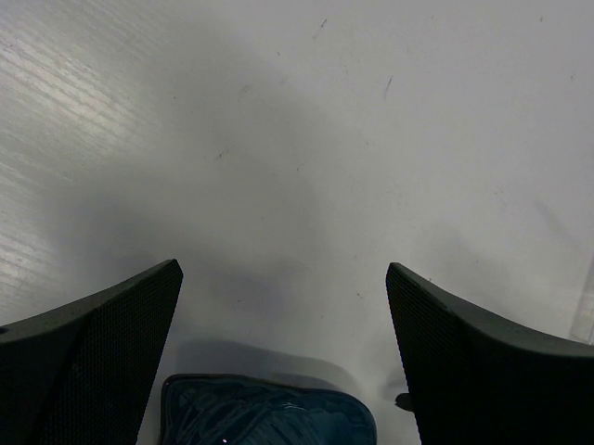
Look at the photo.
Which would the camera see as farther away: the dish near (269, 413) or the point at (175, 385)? The dish near (269, 413).
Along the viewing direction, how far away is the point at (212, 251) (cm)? Around 20.6 centimeters.
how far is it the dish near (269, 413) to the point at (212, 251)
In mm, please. Around 98 millimeters.
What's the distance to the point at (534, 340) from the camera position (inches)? Around 2.8 inches.
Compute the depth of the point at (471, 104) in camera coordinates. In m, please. Around 0.301 meters.
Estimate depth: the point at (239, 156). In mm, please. Around 207 millimeters.
